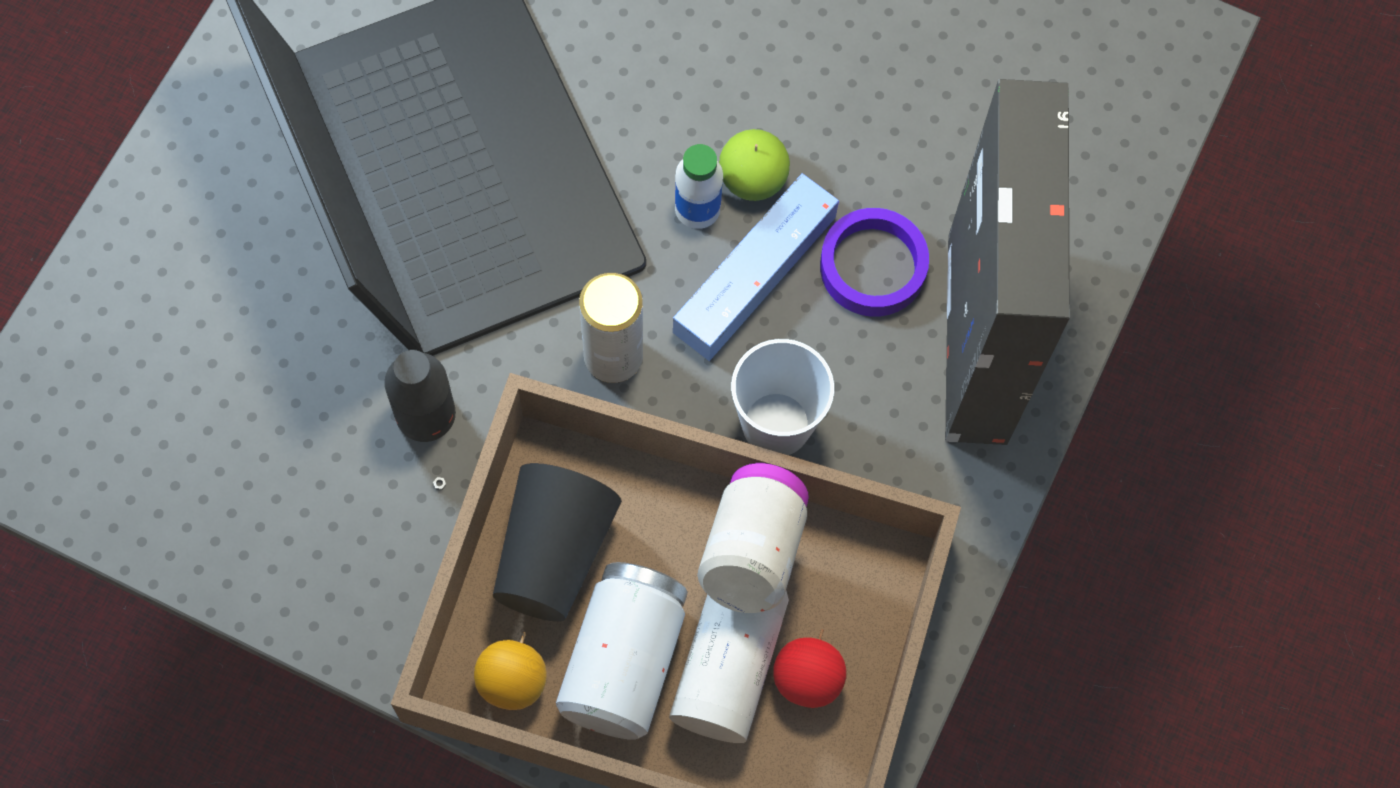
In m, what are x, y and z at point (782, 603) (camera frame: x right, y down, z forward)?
(0.069, 0.175, 1.811)

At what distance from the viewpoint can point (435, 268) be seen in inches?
76.71

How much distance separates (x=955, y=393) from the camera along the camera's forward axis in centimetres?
186.0

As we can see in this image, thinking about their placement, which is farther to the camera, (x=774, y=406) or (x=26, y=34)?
(x=26, y=34)

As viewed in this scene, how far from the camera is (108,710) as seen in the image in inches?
102.52

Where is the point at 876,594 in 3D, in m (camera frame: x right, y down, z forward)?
(0.152, 0.173, 1.866)

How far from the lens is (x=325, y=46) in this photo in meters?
2.023

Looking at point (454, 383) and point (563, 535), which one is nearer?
point (563, 535)

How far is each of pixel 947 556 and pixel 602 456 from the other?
12.36 inches

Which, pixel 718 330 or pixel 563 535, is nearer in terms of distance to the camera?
pixel 563 535

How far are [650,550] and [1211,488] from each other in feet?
3.599

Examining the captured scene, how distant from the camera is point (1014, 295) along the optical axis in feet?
5.363

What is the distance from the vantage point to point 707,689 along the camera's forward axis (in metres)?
1.768

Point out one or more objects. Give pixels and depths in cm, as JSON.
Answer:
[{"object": "laptop", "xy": [445, 167], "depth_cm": 198.2}]

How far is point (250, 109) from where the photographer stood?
2012 millimetres

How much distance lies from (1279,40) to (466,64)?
54.34 inches

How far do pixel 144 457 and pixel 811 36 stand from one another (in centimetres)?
72.9

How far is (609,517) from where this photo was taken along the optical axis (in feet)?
5.983
